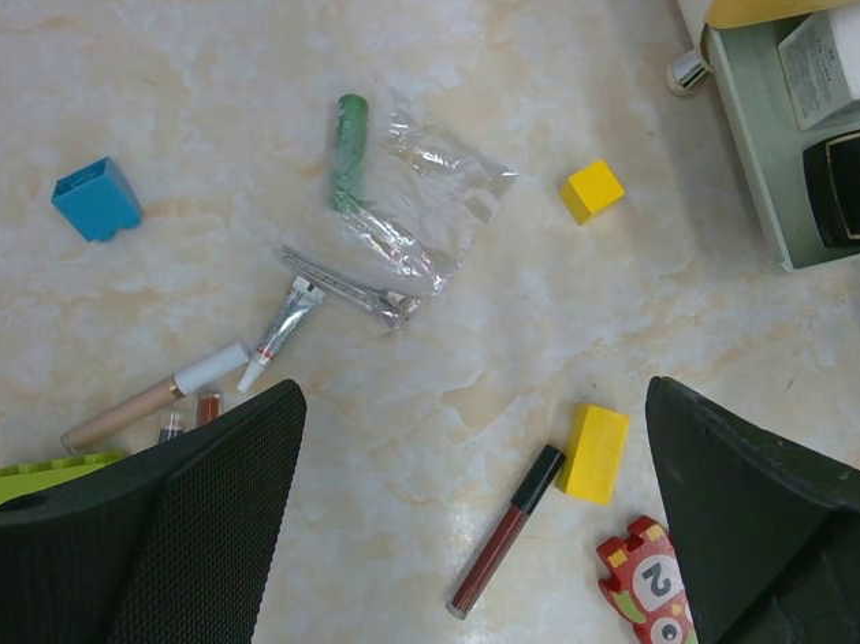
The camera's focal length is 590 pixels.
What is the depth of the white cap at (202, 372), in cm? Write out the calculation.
Actual size ~ 4.1 cm
Edges: (177, 386), (247, 349)
Apparent size = sqrt((247 - 177)**2 + (386 - 349)**2) = 79 px
Depth = focal length * actual size / apparent size = 590 * 4.1 / 79 = 30.6 cm
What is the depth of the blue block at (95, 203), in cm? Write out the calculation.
Actual size ~ 3.8 cm
Edges: (79, 171), (112, 235)
Apparent size = sqrt((112 - 79)**2 + (235 - 171)**2) = 72 px
Depth = focal length * actual size / apparent size = 590 * 3.8 / 72 = 31.1 cm
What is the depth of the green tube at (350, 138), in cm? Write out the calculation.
Actual size ~ 7.0 cm
Edges: (343, 213), (355, 95)
Apparent size = sqrt((355 - 343)**2 + (213 - 95)**2) = 119 px
Depth = focal length * actual size / apparent size = 590 * 7.0 / 119 = 34.7 cm
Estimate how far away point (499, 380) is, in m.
0.34
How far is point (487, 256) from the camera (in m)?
0.35
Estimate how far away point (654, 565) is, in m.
0.32
